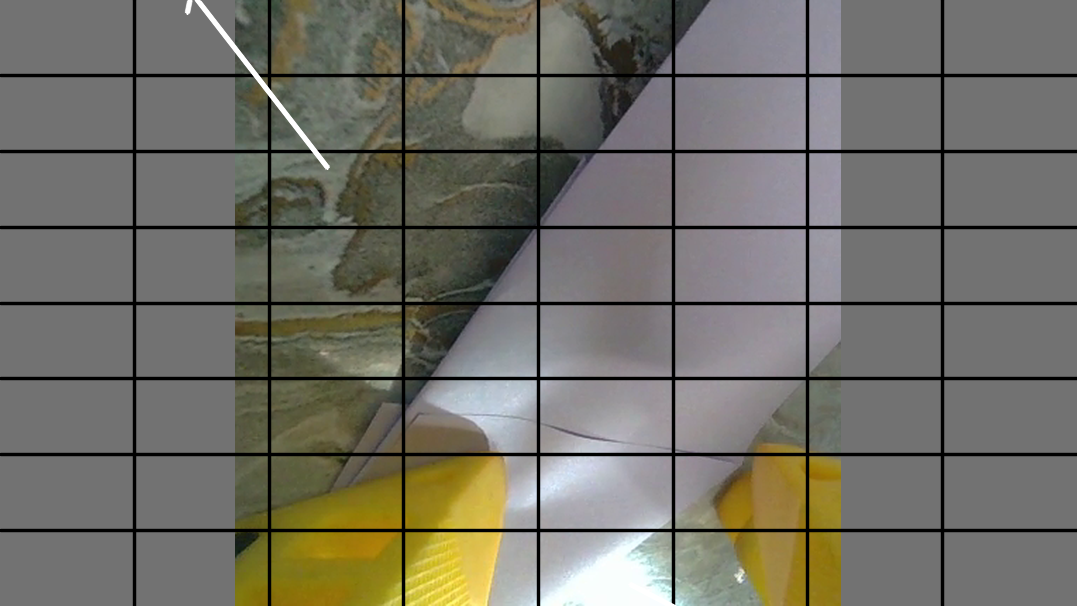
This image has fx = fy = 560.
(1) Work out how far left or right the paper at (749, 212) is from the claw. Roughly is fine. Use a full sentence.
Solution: The left/right displacement of the paper at (749, 212) relative to the tool tip is 2 centimeters right.
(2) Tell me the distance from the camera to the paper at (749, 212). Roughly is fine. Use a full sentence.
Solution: The camera depth at the paper at (749, 212) is 10 centimeters.
